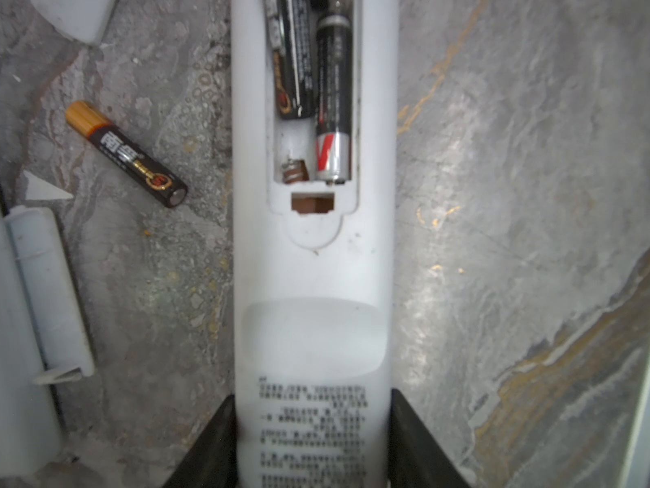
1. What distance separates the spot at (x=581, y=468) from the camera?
Around 10 cm.
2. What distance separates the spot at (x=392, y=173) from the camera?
Around 8 cm.
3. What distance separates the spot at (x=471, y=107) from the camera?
Around 9 cm.
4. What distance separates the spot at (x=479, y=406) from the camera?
Around 10 cm.
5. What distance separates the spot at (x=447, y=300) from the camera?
Around 10 cm.
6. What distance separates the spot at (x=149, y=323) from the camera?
Around 10 cm.
